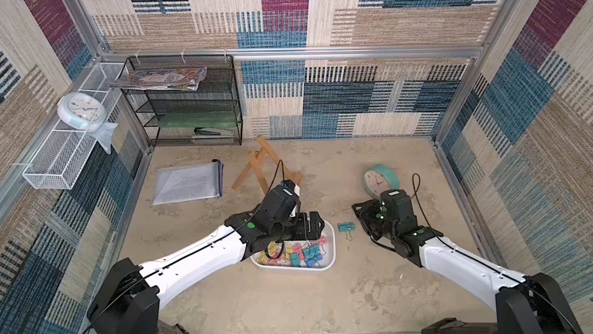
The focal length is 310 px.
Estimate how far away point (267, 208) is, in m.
0.629
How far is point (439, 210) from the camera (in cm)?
102.1
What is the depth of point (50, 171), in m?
0.697
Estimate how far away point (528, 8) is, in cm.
80.4
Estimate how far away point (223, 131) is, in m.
1.104
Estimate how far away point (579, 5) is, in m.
0.669
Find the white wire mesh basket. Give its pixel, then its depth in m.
(57, 163), 0.714 m
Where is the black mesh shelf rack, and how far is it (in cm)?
(210, 114), 112.2 cm
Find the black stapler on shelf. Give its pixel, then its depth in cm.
(201, 131), 112.8 cm
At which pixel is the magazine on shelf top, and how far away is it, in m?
(151, 78), 0.884 m
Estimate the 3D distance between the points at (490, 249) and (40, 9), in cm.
141.8
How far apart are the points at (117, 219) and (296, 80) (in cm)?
78.2
